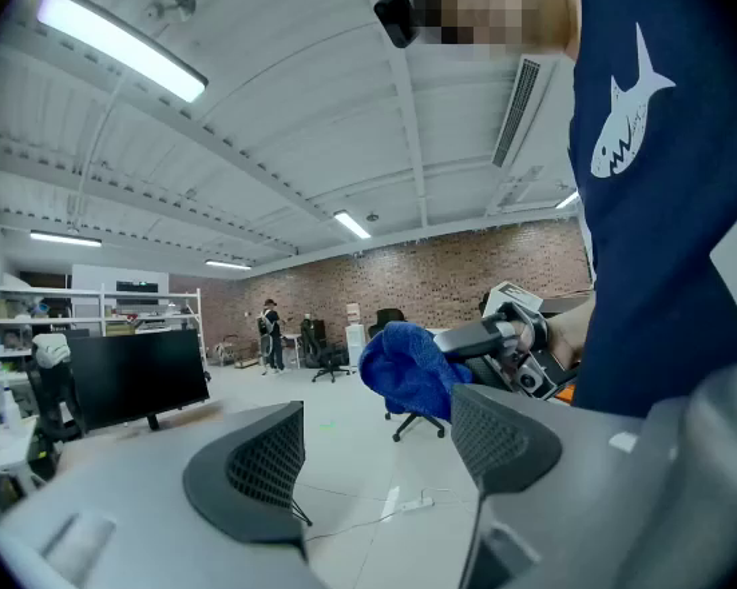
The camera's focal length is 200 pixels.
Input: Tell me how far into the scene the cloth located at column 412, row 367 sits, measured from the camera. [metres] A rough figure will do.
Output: 0.2 m
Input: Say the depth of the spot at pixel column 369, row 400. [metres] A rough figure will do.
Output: 2.4 m
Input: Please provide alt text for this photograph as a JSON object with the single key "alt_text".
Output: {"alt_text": "Wide-angle view between two gripper jaws of a bright workspace, with a bunched blue cloth held by another gripper, a person in a dark shirt at the right, and a black monitor at the left."}
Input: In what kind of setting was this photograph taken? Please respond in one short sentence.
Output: The photograph was taken in a large indoor workspace with a brick wall and a pale floor.
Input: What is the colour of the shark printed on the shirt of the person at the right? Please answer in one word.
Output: White
